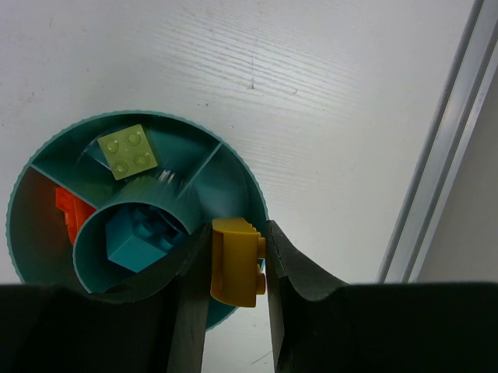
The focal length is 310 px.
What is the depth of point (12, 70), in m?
0.23
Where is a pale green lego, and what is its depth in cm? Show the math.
Location: (128, 155)
Edge pixels: (119, 131), (136, 173)
Size in the image = √((136 − 119)² + (173 − 131)²) = 45 px
True size ≈ 3.1 cm
Distance = focal length × true size / size in the image = 310 × 3.1 / 45 = 21.4 cm
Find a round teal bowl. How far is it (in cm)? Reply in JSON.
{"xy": [215, 186], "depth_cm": 21.9}
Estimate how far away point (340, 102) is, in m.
0.28
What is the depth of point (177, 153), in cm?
23.9
